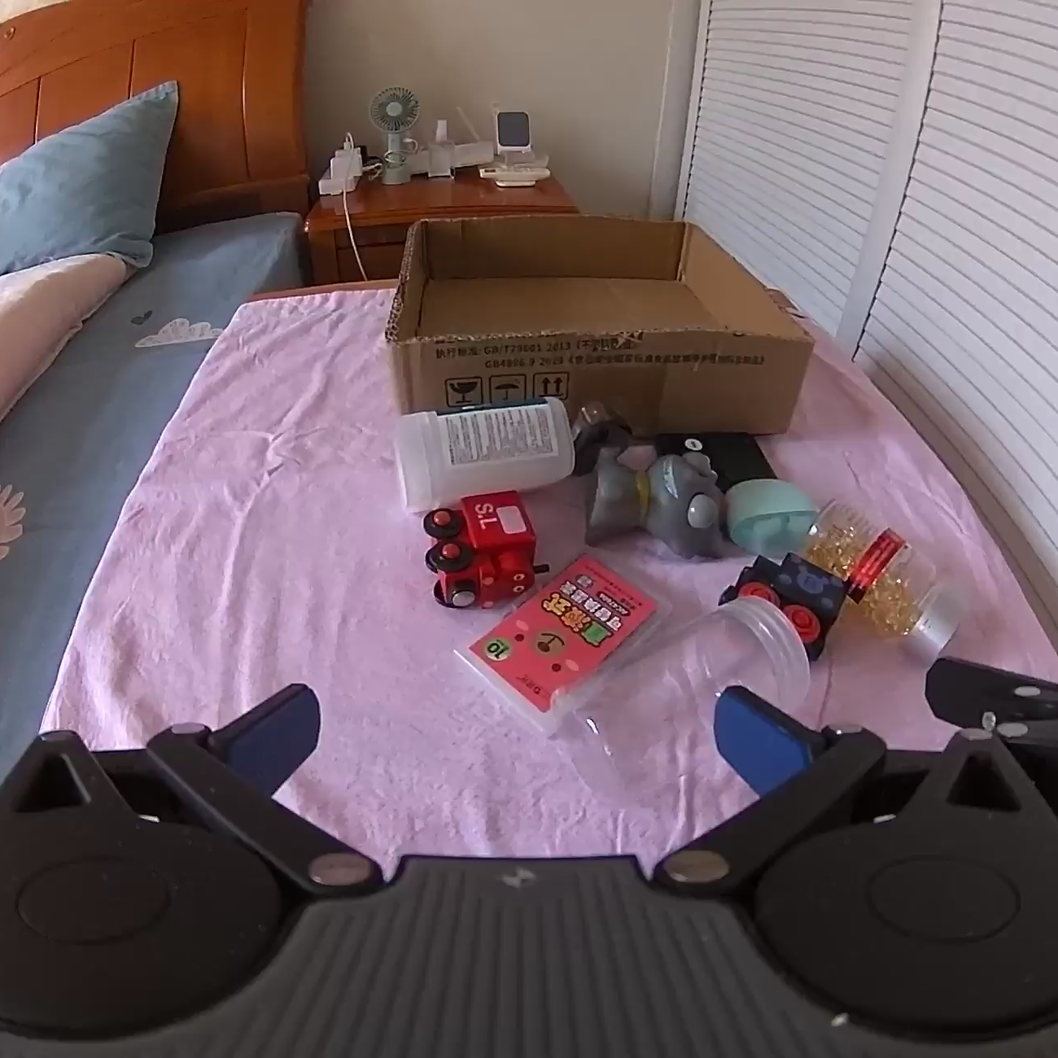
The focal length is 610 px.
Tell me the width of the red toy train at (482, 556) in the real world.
about 0.050 metres
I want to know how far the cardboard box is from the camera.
about 0.315 metres
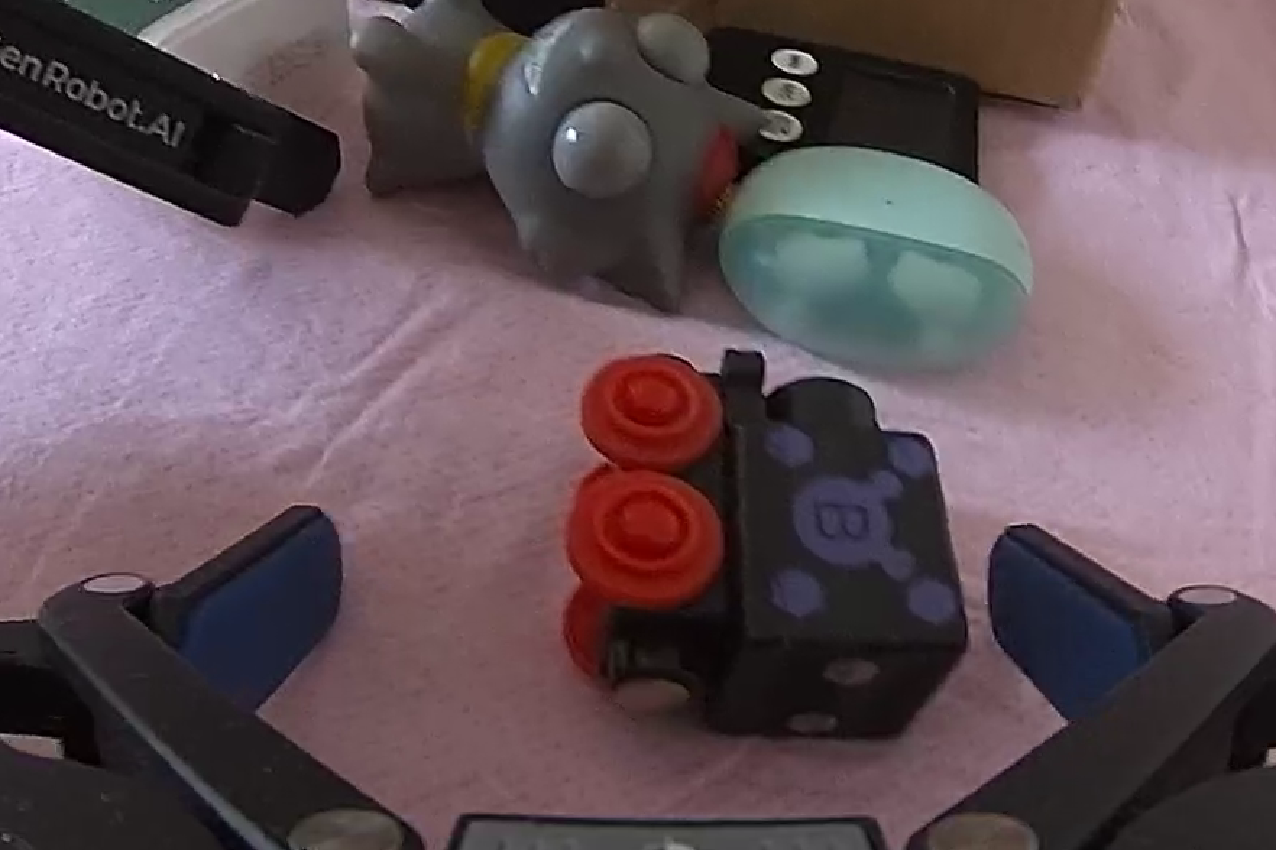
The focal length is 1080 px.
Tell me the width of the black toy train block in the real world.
about 0.045 metres
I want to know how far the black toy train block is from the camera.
about 0.119 metres
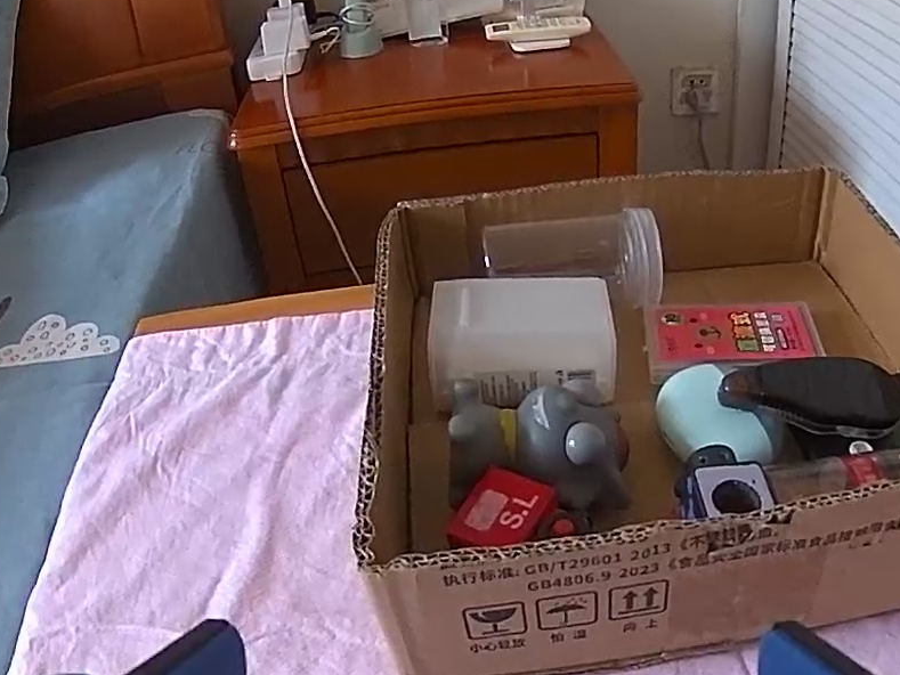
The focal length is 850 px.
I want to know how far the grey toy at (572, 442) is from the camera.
about 0.321 metres
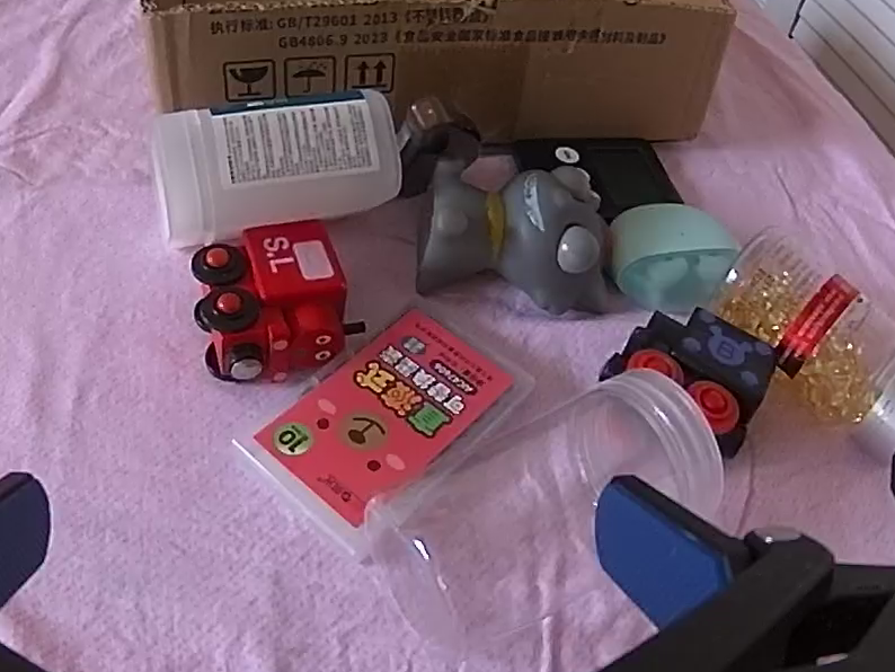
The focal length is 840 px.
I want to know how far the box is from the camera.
about 0.315 metres
